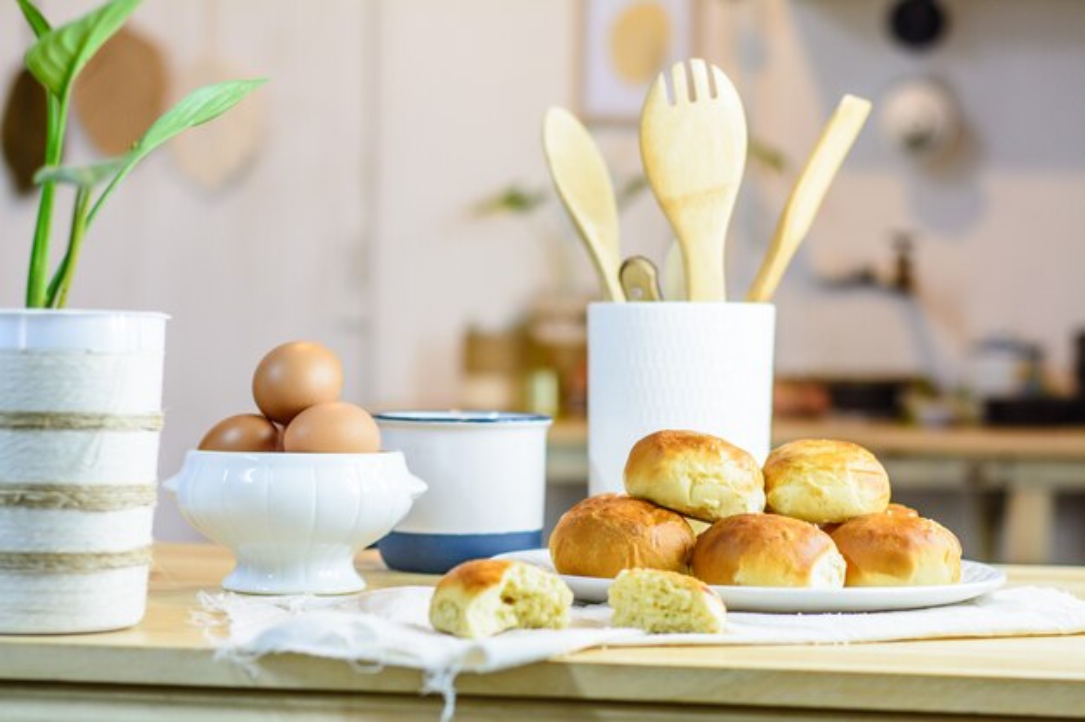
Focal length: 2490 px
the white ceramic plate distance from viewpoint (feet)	4.4
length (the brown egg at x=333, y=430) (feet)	0.2
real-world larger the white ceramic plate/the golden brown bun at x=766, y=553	white ceramic plate
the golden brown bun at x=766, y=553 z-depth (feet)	4.4
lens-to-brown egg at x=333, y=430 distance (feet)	4.7
